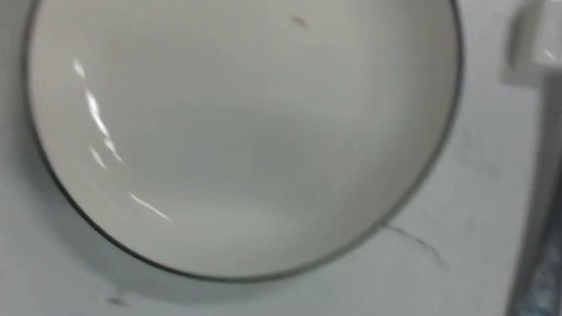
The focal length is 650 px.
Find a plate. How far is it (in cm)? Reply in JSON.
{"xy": [238, 124], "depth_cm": 29.4}
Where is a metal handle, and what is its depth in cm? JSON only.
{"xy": [542, 263], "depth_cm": 29.1}
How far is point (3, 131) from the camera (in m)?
0.300
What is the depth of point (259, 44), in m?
0.292
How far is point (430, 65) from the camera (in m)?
0.284
